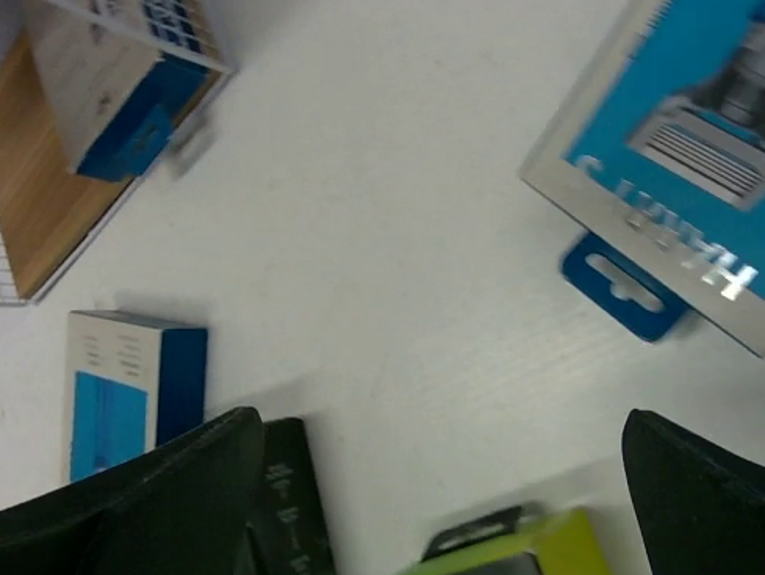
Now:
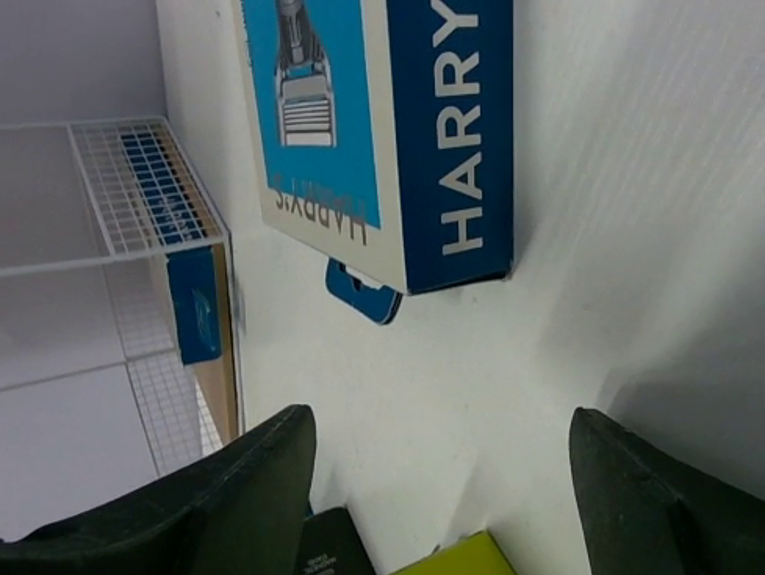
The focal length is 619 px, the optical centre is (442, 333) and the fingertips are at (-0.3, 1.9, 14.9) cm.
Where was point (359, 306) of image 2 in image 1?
[611, 310]
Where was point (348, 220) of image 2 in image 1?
[710, 266]
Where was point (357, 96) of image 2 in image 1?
out of view
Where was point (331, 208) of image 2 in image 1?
[685, 243]
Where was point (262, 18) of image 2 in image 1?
[688, 40]
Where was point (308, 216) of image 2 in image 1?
[630, 224]
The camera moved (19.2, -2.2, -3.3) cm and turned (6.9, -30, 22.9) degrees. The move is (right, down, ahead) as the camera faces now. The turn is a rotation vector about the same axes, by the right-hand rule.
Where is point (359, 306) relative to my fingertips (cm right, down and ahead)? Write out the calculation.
Match in image 1: (611, 310)
Lens distortion: small
With the camera's turn undone = (611, 310) rotated by (-6.9, 30, -22.9) degrees = (1035, 222)
Disparity in x = 1035 - 359 = 676 px
Pixels from centre = 1035 - 442 = 593 px
Depth = (focal length * move right - pixels from centre * move ahead) / disparity = (619 * 19.2 - 593 * (-3.3)) / 676 = (11884.8 - (-1956.9)) / 676 = 13841.7 / 676 = 20.5 cm
Right of the camera = (x - centre x) * depth / focal length = (359 - 442) * 20.5 / 619 = -2.7 cm
Down from the camera = (y - centre y) * depth / focal length = (306 - 333) * 20.5 / 619 = -0.9 cm
From the fingertips = (right, down, depth) - fingertips = (-2.7, -0.9, 20.5) - (-0.3, 1.9, 14.9) = (-2.4, -2.8, 5.6) cm
Is that point where the fingertips would close? no
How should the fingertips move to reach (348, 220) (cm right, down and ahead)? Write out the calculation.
Match in image 1: (710, 266)
Lens distortion: small
With the camera's turn undone = (710, 266) rotated by (-6.9, 30, -22.9) degrees = (1179, 96)
Disparity in x = 1179 - 348 = 831 px
Pixels from centre = 1179 - 442 = 737 px
Depth = (focal length * move right - pixels from centre * move ahead) / disparity = (619 * 19.2 - 737 * (-3.3)) / 831 = (11884.8 - (-2432.1)) / 831 = 14316.9 / 831 = 17.2 cm
Right of the camera = (x - centre x) * depth / focal length = (348 - 442) * 17.2 / 619 = -2.6 cm
Down from the camera = (y - centre y) * depth / focal length = (220 - 333) * 17.2 / 619 = -3.1 cm
From the fingertips = (right, down, depth) - fingertips = (-2.6, -3.1, 17.2) - (-0.3, 1.9, 14.9) = (-2.3, -5.0, 2.3) cm
Is that point where the fingertips would close? no
